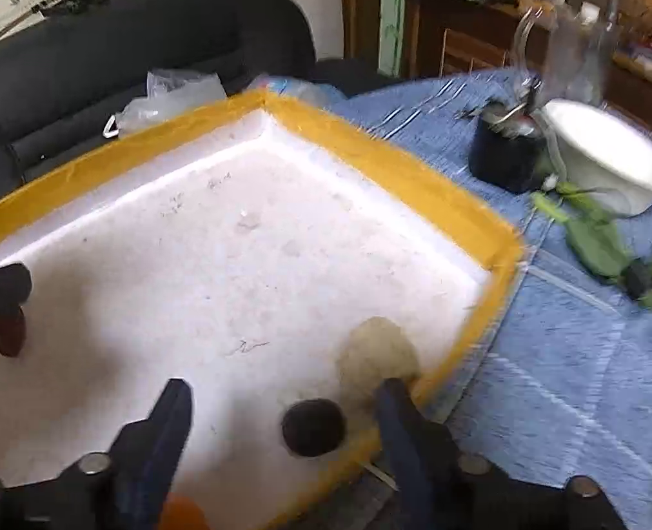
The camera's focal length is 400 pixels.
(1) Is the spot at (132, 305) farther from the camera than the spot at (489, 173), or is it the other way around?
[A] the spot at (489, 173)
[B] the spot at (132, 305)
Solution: A
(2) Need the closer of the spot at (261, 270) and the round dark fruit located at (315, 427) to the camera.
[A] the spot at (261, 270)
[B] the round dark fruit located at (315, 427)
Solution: B
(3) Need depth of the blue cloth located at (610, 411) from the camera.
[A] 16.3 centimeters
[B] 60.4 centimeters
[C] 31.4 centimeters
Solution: A
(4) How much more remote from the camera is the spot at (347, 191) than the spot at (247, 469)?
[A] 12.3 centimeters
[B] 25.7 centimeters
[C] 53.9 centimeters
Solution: A
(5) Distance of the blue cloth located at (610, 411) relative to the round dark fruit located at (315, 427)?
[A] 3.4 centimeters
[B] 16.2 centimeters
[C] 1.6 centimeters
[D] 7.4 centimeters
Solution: B
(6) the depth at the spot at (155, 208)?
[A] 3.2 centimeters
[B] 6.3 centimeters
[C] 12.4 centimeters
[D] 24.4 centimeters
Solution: D
